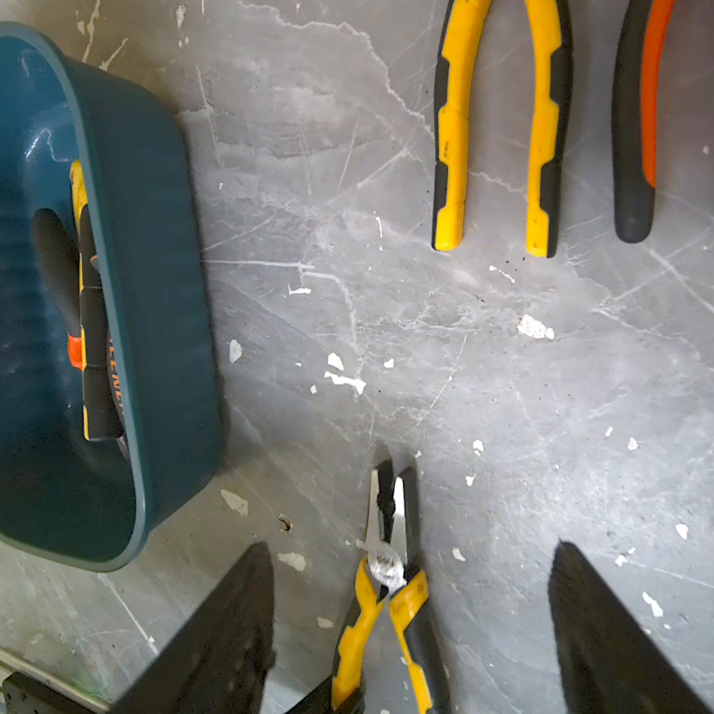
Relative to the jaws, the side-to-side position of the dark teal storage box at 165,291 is 12.0 centimetres left.
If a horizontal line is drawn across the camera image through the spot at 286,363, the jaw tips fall below it.
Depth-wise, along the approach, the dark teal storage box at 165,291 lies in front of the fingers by 14.6 centimetres.
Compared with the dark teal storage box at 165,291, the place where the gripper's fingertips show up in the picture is lower.
